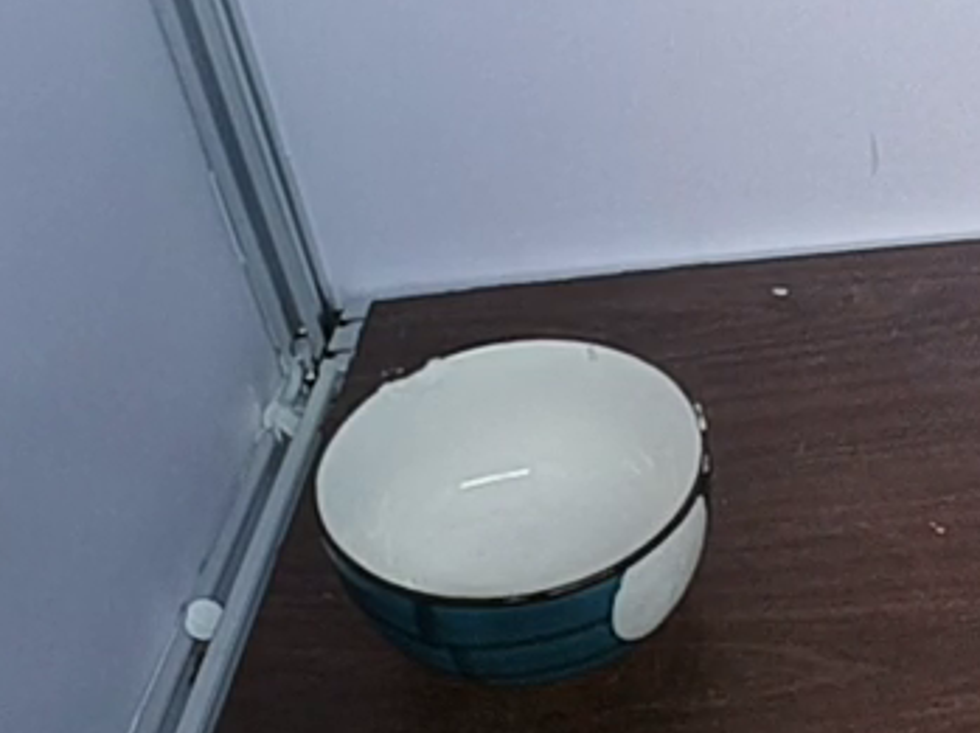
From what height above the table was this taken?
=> About 232 millimetres
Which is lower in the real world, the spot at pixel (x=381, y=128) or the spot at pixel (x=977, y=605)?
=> The spot at pixel (x=977, y=605)
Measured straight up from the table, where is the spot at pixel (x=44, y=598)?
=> About 33 millimetres
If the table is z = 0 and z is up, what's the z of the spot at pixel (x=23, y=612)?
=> About 38 millimetres
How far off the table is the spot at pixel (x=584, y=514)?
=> About 25 millimetres
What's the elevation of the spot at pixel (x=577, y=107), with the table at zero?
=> About 74 millimetres
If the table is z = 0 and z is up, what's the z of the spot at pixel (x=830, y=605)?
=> About 0 millimetres
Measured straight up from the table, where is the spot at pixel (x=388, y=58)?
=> About 114 millimetres
